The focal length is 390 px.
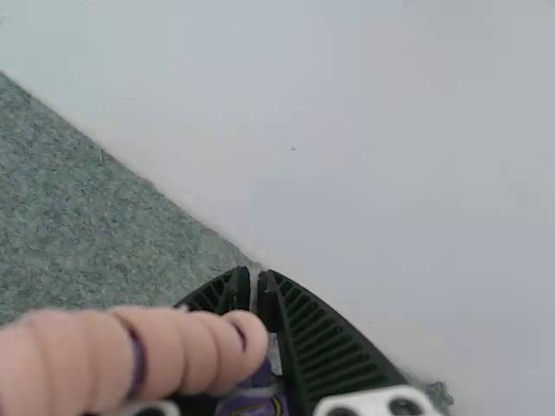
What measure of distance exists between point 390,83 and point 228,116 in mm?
135

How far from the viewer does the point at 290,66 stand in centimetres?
30.1

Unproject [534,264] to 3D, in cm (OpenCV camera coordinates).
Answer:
(25.8, 5.8, 40.7)

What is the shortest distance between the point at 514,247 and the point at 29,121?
461 millimetres

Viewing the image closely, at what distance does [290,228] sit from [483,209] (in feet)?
0.61

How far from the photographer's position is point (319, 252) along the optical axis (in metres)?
0.43

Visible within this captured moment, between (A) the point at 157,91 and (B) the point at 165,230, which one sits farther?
(B) the point at 165,230

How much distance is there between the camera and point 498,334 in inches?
19.14

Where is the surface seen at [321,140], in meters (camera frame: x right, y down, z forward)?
(0.031, -0.059, 0.340)

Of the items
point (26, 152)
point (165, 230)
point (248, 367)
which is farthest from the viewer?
point (165, 230)

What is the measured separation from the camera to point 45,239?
28.4cm

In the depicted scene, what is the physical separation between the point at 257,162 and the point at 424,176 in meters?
0.15

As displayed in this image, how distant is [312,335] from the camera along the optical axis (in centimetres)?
9.6

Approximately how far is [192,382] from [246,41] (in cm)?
26.6

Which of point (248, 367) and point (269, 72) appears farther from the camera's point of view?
point (269, 72)

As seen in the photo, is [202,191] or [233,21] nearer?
[233,21]

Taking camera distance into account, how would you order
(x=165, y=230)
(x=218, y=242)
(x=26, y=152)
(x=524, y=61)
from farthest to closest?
(x=218, y=242) > (x=165, y=230) > (x=26, y=152) > (x=524, y=61)

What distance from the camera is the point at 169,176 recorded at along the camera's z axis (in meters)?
0.38

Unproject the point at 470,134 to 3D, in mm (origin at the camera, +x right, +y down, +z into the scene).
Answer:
(151, -60, 321)

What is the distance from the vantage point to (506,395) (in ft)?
1.71

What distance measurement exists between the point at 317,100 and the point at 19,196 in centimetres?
23.6

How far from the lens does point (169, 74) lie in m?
0.31

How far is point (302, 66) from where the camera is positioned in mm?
300
